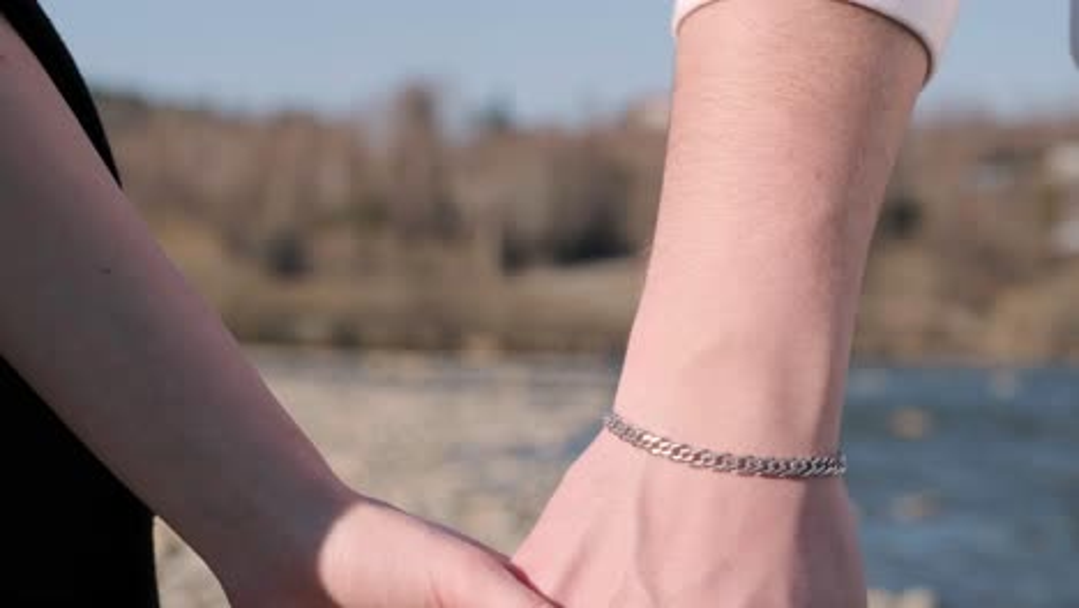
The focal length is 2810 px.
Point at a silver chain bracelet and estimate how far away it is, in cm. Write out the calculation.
Location: (725, 457)
Opposite edges: (605, 427), (842, 473)
Apparent span = √((842 - 605)² + (473 - 427)²) = 241 px
Actual span ≈ 6.5 cm
Distance = focal length · actual span / apparent span = 2810 · 6.5 / 241 = 75.8 cm
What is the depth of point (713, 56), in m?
0.76
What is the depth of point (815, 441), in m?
0.76
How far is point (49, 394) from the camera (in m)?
0.79
